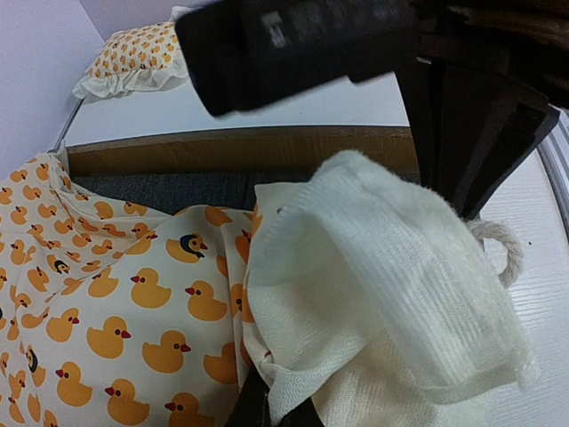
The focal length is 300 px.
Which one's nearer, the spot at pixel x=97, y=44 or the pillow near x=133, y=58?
the pillow near x=133, y=58
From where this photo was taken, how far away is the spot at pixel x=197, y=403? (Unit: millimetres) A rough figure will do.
about 84 mm
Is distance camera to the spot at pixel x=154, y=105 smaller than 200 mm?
nope
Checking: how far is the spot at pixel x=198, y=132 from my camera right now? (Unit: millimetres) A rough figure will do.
about 205 mm
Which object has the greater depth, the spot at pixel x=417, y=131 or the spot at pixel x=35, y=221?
the spot at pixel x=35, y=221
